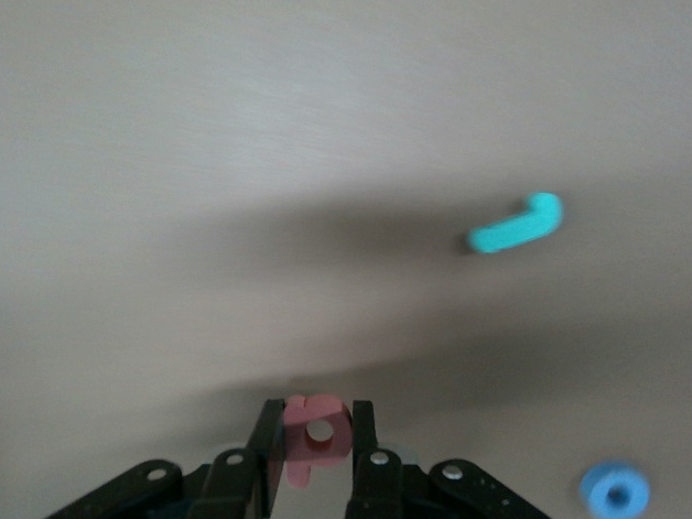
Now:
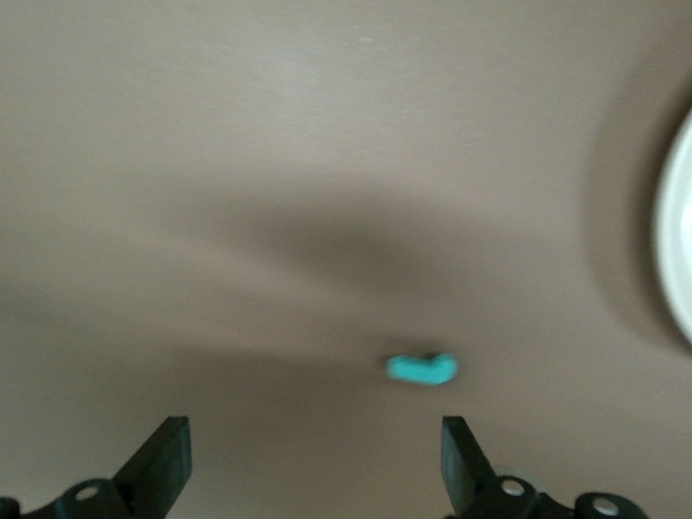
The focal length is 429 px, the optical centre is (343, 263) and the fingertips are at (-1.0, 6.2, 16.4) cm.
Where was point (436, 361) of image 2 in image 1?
[528, 207]
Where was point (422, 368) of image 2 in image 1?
[517, 225]
